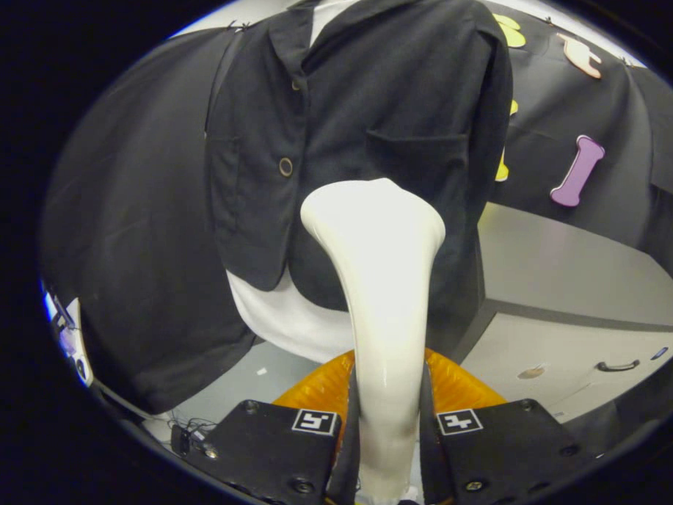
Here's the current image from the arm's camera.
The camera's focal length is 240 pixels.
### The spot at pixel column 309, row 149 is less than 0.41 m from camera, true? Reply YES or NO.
YES

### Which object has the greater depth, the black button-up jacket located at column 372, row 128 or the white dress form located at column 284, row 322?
The white dress form, I'd say.

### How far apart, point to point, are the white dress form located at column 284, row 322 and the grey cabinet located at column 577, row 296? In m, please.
Estimated: 0.403 m.

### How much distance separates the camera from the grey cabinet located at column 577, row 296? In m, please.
That's 0.124 m.

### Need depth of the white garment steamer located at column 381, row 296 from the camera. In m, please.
The depth is 0.114 m.

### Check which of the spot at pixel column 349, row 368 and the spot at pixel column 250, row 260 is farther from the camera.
The spot at pixel column 250, row 260, it's more distant.

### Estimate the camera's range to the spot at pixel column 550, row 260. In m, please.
I'd say 0.180 m.

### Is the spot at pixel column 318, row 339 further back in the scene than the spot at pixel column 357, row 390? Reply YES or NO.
YES

